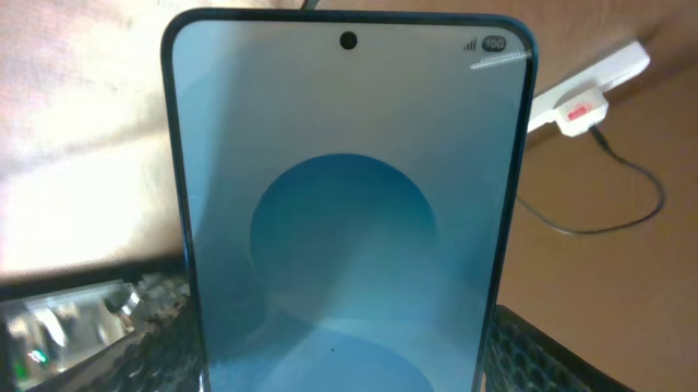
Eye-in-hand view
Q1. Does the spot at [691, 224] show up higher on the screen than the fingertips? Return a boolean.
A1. true

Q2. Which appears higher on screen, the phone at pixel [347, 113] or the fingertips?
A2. the phone at pixel [347, 113]

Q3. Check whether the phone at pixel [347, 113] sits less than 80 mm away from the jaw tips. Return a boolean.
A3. true

